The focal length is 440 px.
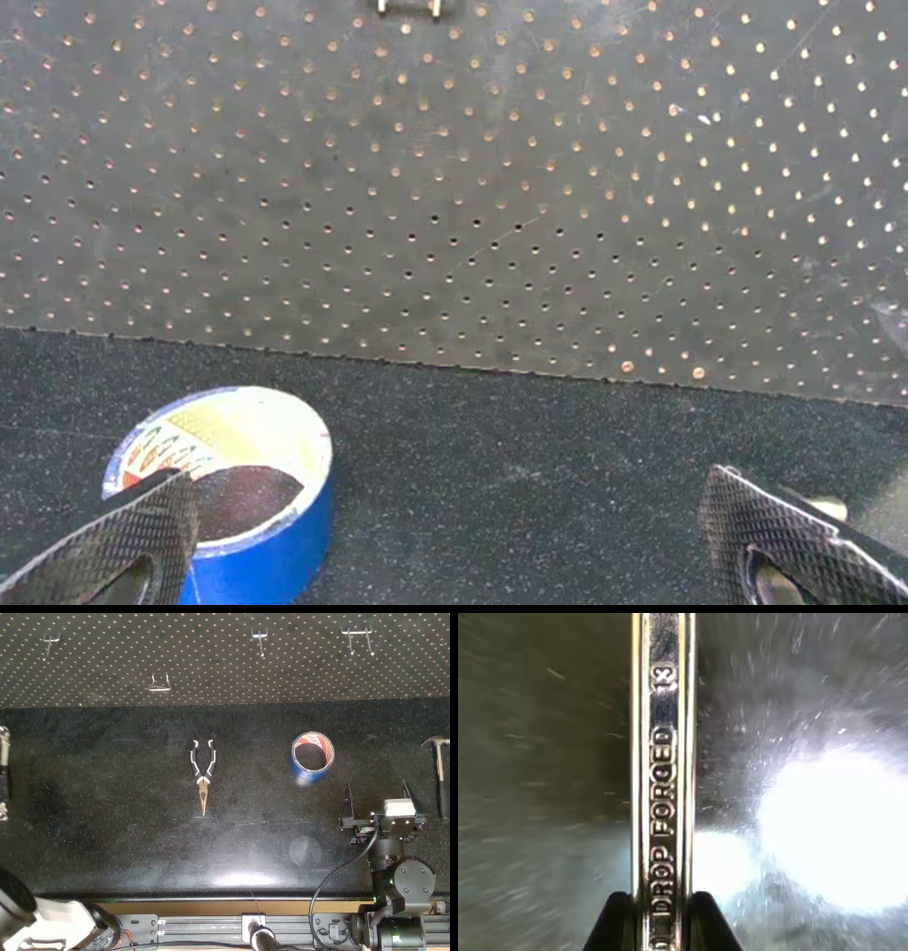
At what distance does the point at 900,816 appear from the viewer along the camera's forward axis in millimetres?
152

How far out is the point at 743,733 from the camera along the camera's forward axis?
14.4 centimetres

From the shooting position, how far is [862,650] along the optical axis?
5.44 inches

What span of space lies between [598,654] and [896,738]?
0.099m

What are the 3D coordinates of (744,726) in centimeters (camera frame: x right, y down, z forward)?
(2.0, -1.8, 14.4)

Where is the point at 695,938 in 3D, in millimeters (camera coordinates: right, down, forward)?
(2, 27, 79)

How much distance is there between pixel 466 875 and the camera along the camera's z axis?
6.14 inches

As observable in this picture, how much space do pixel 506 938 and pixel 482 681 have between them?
9.4cm

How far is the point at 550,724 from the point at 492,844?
49 mm

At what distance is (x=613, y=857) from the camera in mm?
154

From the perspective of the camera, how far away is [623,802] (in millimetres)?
150

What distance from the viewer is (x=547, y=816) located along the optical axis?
0.151 metres

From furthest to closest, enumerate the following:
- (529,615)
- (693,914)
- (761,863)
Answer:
(761,863) > (529,615) > (693,914)

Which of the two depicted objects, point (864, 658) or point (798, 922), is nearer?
point (864, 658)

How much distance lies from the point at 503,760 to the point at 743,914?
100 mm

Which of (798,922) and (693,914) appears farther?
(798,922)

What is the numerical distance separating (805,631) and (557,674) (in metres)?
0.080

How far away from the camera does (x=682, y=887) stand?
0.080m

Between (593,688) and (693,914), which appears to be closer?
(693,914)

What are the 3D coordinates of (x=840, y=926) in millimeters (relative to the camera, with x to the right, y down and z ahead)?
(55, 50, 161)

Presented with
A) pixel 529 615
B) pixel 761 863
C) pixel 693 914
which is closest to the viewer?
pixel 693 914

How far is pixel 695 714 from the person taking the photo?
143 millimetres

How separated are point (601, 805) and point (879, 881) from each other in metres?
0.099
